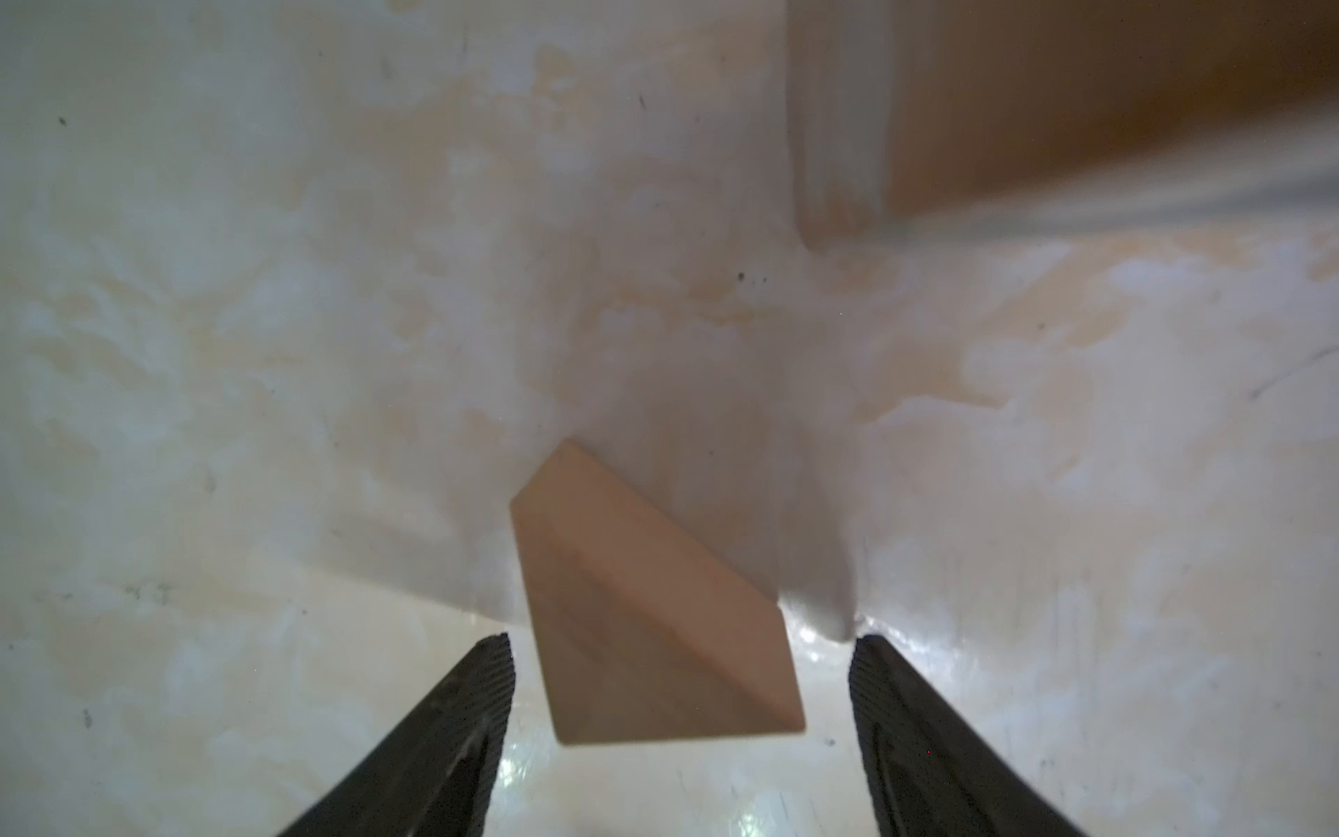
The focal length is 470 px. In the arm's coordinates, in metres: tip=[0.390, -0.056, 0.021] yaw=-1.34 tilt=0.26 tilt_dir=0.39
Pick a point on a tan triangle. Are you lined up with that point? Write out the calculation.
Tan triangle: at (662, 643)
Spot straight below the gripper: (673, 666)
Gap right in the image ≈ -0.001 m
Gap up in the image ≈ 0.020 m
Image right, in the arm's axes = (cos(yaw), sin(yaw)) = (cos(-1.34), sin(-1.34)) = (0.229, -0.973)
Image up, in the arm's axes = (-sin(yaw), cos(yaw)) = (0.973, 0.229)
Move = gap right · image right + gap up · image up = -0.001 · (0.229, -0.973) + 0.020 · (0.973, 0.229) = (0.019, 0.006) m
New position = tip + move = (0.390, -0.056) + (0.019, 0.006) = (0.409, -0.050) m
Length of the move = √(0.019² + 0.006²) = 0.01992 m
Lined up (within 0.02 m)? 0.01992 < 0.02, so yes
